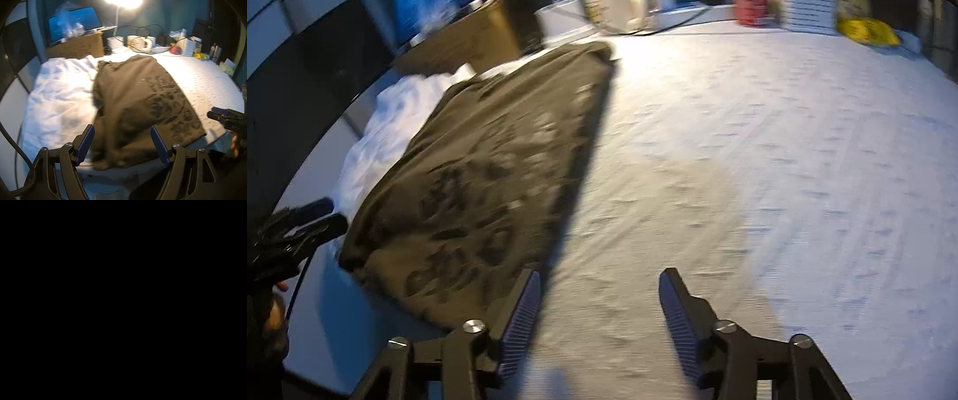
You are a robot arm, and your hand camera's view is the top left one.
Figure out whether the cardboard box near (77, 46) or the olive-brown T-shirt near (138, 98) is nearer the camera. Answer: olive-brown T-shirt
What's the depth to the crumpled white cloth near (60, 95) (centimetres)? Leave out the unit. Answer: 21.0
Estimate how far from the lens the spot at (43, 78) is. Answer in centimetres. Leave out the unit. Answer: 22.3
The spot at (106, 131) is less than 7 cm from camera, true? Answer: no
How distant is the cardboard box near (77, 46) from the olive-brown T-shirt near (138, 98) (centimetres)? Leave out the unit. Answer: 33.1
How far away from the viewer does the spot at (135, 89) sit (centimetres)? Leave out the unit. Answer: 23.2
